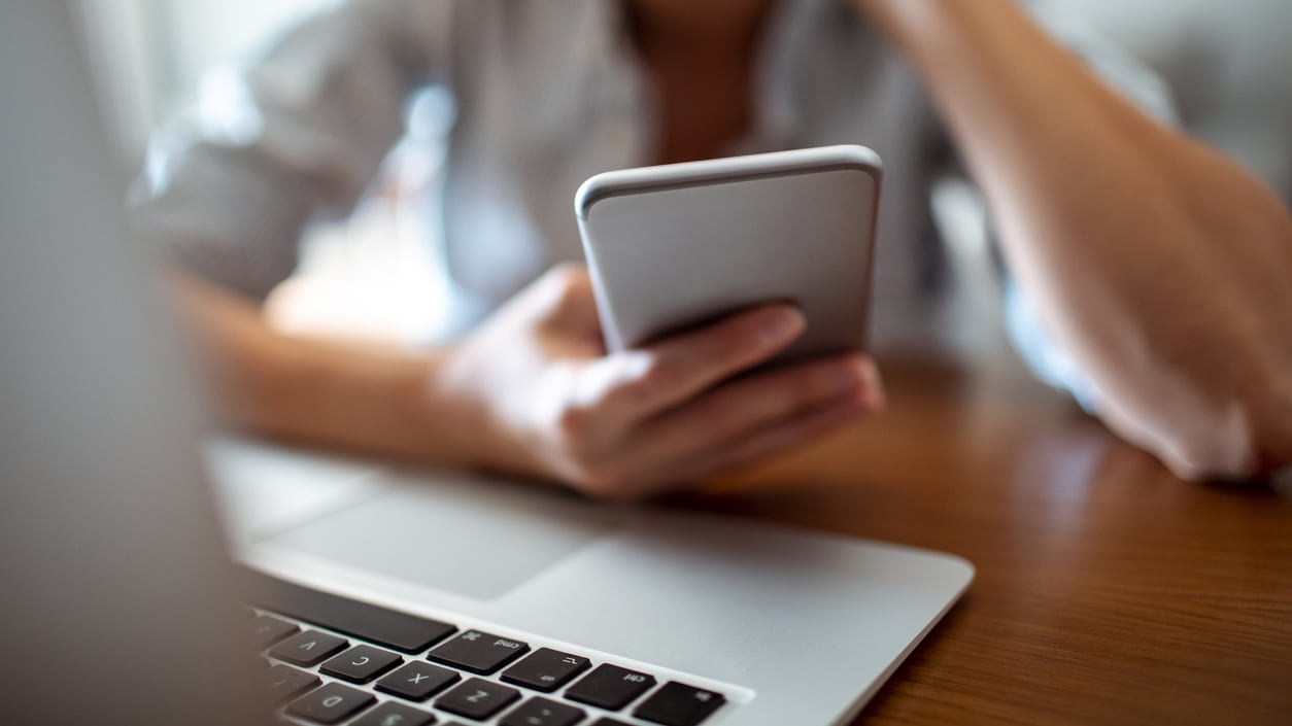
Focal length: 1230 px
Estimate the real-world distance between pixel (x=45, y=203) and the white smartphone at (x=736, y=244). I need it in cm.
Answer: 16.2 centimeters
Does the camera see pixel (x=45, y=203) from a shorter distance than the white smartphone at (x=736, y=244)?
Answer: yes
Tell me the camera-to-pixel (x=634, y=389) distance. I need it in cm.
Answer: 32.8 centimeters
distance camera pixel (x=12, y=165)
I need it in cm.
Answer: 18.3 centimeters
